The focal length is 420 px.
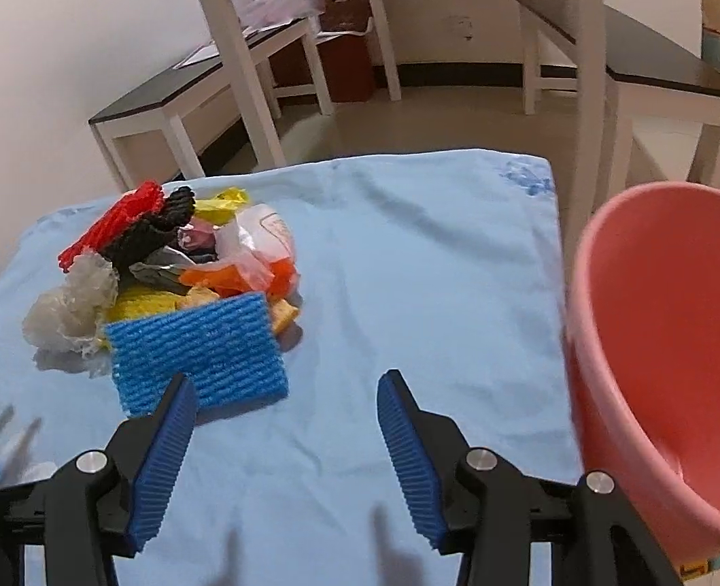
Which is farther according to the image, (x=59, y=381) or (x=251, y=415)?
(x=59, y=381)

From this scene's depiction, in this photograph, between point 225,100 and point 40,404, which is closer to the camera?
point 40,404

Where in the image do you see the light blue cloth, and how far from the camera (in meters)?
(429, 290), 0.237 meters

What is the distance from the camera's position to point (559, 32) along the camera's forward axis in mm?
744

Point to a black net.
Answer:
[157,233]

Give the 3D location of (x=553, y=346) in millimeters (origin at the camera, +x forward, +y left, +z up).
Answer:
(188, -95, -26)

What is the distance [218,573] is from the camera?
144 mm

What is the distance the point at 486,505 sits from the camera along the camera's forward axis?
0.225ft

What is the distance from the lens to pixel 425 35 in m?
1.521

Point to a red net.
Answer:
[113,226]

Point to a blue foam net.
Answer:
[201, 355]

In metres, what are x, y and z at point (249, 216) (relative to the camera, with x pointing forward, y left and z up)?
(0.237, 0.065, 0.045)

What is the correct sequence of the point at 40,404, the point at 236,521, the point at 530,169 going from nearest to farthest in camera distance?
the point at 236,521 < the point at 40,404 < the point at 530,169

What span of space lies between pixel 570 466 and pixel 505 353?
0.218 feet

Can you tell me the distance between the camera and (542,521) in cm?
7.1

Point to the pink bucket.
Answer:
(701, 359)

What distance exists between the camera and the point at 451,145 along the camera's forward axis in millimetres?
1303

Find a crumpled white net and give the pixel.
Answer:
(75, 304)

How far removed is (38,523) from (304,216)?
27.5 centimetres

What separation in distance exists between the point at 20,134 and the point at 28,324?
85.5 cm

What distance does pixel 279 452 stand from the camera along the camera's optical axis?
0.604 ft

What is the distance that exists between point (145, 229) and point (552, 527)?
0.882 feet

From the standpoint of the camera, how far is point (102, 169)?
97.9 centimetres
